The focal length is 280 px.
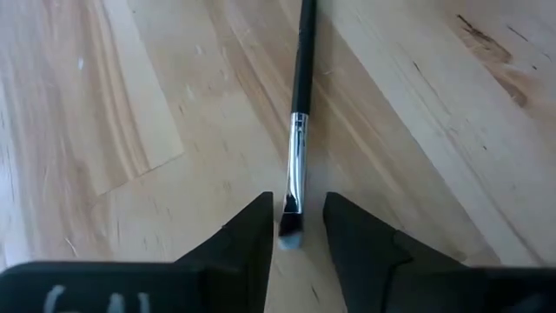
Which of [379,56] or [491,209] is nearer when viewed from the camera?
[491,209]

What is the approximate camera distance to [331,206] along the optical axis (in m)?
0.098

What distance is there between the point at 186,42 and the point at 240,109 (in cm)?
4.8

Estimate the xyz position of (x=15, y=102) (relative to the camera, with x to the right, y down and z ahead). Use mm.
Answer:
(-132, -28, 139)

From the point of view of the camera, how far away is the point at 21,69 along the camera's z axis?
144 millimetres

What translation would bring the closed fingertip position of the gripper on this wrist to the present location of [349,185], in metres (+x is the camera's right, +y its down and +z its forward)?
(0.017, -0.009, 0.001)

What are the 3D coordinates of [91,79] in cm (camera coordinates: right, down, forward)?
(-9.3, -3.9, 13.8)

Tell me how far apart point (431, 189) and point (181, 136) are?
0.105 meters

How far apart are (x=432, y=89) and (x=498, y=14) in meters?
0.049

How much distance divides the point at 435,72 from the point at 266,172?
0.277ft

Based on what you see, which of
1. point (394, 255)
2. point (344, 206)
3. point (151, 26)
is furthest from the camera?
point (151, 26)

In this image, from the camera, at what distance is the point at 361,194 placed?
0.358 ft

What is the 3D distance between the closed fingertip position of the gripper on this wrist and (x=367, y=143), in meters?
0.037

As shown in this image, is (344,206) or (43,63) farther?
(43,63)

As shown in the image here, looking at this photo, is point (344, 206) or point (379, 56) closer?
point (344, 206)

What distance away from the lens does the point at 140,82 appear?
13.5cm

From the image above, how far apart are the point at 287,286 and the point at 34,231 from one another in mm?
110

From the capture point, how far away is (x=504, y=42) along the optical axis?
0.397ft

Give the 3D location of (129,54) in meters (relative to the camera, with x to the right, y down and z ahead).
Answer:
(-0.076, -0.053, 0.140)

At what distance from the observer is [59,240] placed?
0.117m

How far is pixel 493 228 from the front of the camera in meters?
0.101

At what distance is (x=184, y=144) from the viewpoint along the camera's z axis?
123 millimetres

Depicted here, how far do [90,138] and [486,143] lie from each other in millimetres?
170

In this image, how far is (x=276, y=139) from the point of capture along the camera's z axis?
0.119 metres

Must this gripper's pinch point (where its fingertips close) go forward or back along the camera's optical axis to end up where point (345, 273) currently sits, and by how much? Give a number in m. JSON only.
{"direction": "back", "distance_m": 0.024}

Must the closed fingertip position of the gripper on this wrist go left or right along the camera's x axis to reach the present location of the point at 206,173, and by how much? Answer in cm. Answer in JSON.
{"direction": "left", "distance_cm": 4.1}

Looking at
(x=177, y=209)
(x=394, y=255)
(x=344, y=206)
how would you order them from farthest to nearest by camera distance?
(x=177, y=209), (x=344, y=206), (x=394, y=255)
